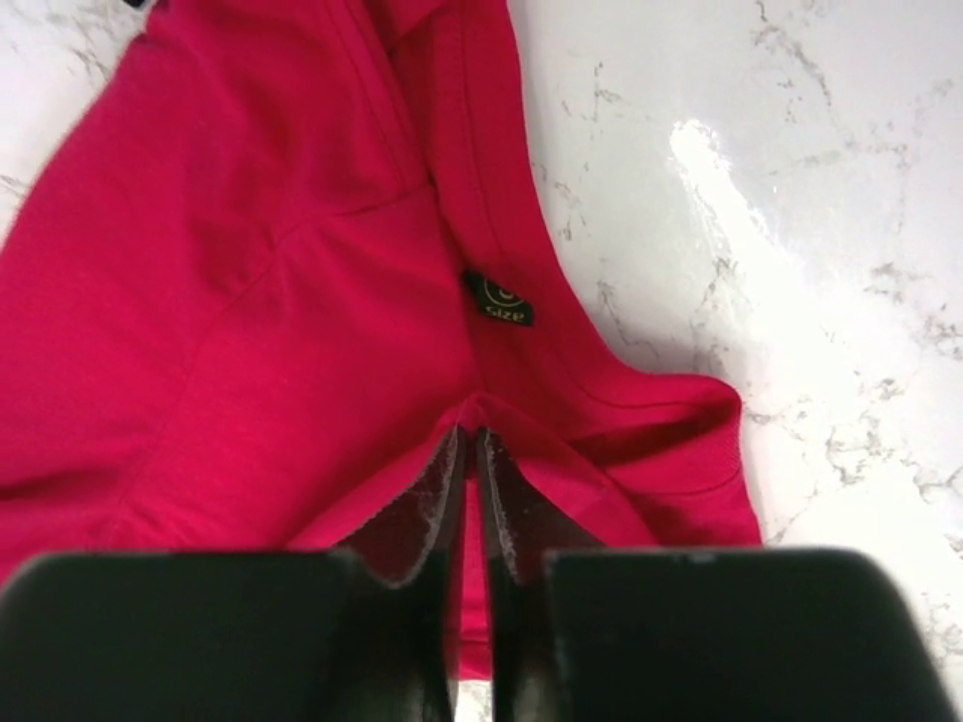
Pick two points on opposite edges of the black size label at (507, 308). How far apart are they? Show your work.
Real size ≈ 2.1 cm
Opposite edges: (468, 286), (533, 323)
Size in pixels = sqrt((533 - 468)^2 + (323 - 286)^2) = 75 px
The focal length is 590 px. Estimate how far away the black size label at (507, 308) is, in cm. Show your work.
Depth = focal length * real size / size in pixels = 590 * 2.1 / 75 = 16.5 cm
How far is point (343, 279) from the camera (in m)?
0.17
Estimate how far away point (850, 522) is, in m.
0.18
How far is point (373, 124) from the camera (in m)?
0.15
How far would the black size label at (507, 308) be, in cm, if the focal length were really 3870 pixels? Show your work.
Depth = focal length * real size / size in pixels = 3870 * 2.1 / 75 = 108.4 cm
